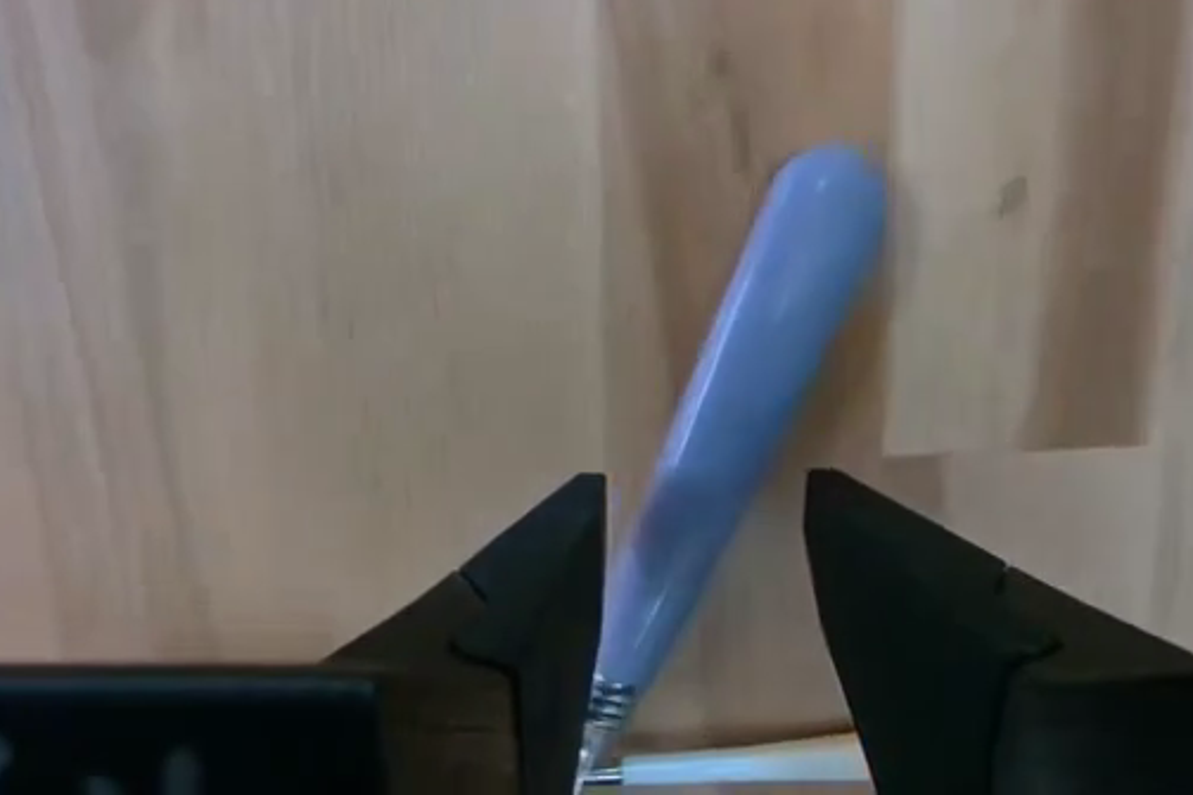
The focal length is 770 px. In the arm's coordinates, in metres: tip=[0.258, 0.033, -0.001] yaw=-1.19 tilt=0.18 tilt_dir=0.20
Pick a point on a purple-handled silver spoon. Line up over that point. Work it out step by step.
Purple-handled silver spoon: pixel (736, 418)
Spot straight below the gripper: (712, 496)
Offset right in the image ≈ 0.004 m
Offset up in the image ≈ 0.012 m
Image right, in the arm's axes = (cos(yaw), sin(yaw)) = (cos(-1.19), sin(-1.19)) = (0.372, -0.928)
Image up, in the arm's axes = (-sin(yaw), cos(yaw)) = (0.928, 0.372)
Move = offset right × image right + offset up × image up = 0.004 × (0.372, -0.928) + 0.012 × (0.928, 0.372) = (0.013, 0.001) m
New position = tip + move = (0.258, 0.033) + (0.013, 0.001) = (0.271, 0.034) m
Length of the move = √(0.013² + 0.001²) = 0.013 m
Lined up to begin with (within 0.02 m)? 0.013 < 0.02, so yes
